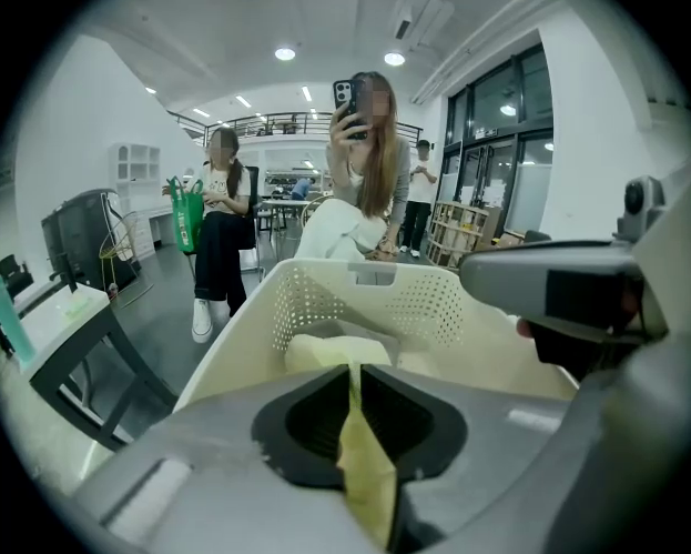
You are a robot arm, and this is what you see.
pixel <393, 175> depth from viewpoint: 61.4 centimetres
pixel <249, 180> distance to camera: 100.6 centimetres
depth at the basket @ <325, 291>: 23.7 centimetres
